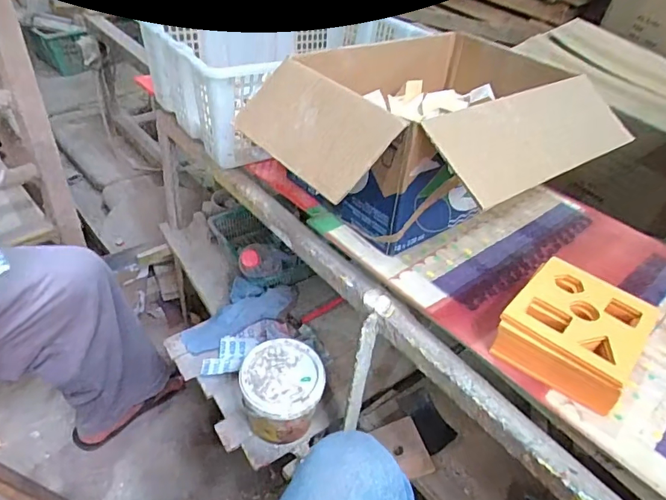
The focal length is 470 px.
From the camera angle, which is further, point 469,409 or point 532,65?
point 532,65

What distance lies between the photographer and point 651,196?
1.155 meters

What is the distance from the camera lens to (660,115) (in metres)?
1.136

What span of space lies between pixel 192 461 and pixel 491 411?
761mm

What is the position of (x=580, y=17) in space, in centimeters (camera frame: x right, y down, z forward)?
(79.9, -75.0, 152.6)

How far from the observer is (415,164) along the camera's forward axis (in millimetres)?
549

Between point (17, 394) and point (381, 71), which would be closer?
point (381, 71)

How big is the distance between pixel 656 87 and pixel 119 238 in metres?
1.542

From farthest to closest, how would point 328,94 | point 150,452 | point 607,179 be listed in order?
point 607,179 > point 150,452 > point 328,94

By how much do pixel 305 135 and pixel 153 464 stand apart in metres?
0.823

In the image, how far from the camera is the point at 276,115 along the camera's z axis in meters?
0.593

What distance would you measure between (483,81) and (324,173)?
44.2cm

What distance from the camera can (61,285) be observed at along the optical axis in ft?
2.293

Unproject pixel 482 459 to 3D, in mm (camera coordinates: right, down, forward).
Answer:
(235, 328, 743)

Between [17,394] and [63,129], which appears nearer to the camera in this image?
[17,394]

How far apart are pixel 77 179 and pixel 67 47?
0.968 metres

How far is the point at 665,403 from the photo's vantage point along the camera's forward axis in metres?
0.490

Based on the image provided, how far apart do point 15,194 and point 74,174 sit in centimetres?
70.9

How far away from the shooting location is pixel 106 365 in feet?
2.813

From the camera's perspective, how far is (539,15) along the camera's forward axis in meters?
1.662

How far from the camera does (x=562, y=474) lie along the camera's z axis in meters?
0.450

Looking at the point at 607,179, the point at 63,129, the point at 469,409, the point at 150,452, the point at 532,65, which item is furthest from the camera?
the point at 63,129

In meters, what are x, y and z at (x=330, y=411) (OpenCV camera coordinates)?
(-0.004, 0.284, 0.832)
